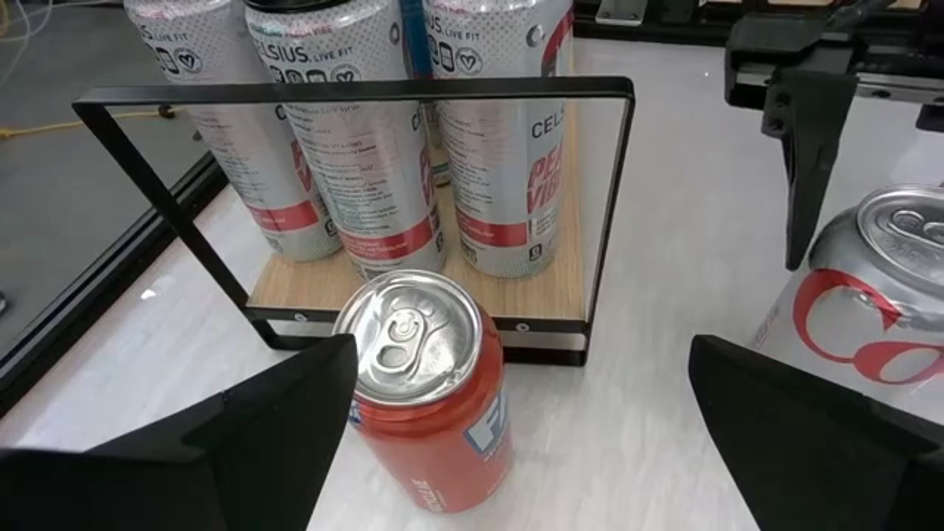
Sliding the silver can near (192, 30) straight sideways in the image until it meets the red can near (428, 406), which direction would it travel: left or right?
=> Right
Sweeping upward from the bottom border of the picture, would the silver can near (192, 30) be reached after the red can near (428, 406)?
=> Yes
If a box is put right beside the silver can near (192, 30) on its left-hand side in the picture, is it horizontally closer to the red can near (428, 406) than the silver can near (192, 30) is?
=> No
